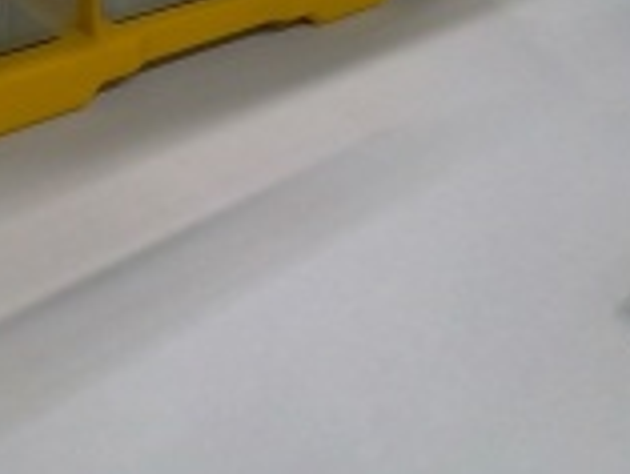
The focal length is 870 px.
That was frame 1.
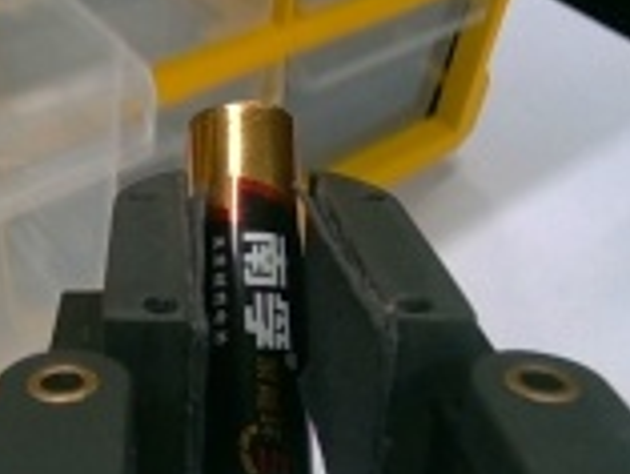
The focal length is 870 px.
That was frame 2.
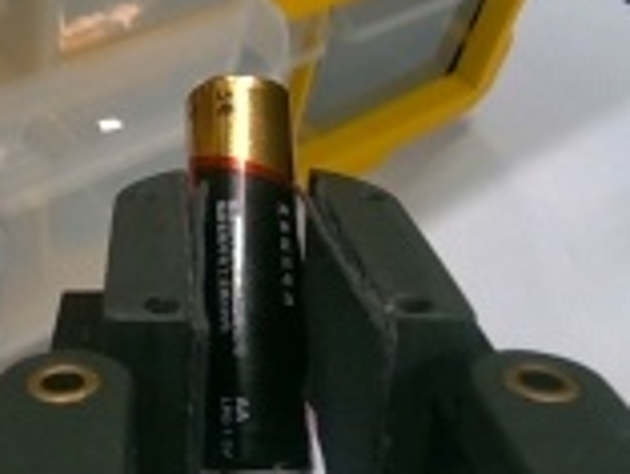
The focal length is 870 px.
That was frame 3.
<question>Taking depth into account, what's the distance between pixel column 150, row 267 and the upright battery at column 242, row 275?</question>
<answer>1.6cm</answer>
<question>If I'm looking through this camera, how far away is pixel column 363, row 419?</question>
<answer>8.2cm</answer>
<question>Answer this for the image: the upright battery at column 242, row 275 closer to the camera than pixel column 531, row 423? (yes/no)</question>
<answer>no</answer>
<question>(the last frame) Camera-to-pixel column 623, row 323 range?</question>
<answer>40.2cm</answer>
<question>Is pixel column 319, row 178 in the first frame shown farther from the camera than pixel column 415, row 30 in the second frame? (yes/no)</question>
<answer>no</answer>
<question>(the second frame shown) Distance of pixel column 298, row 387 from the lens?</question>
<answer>9.2cm</answer>
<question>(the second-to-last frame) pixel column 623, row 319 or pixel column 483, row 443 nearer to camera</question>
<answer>pixel column 483, row 443</answer>
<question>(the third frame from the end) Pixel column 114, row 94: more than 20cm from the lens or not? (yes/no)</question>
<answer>yes</answer>
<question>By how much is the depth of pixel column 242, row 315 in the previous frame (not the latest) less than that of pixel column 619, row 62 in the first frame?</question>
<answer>35.1cm</answer>
